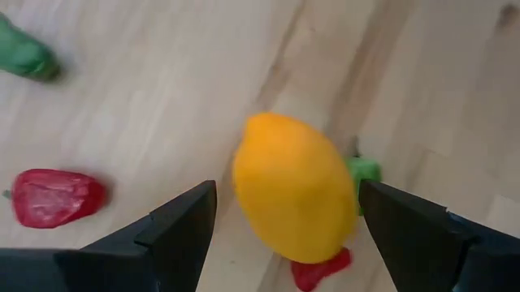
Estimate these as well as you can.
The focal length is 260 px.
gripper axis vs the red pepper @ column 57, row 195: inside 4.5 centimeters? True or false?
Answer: false
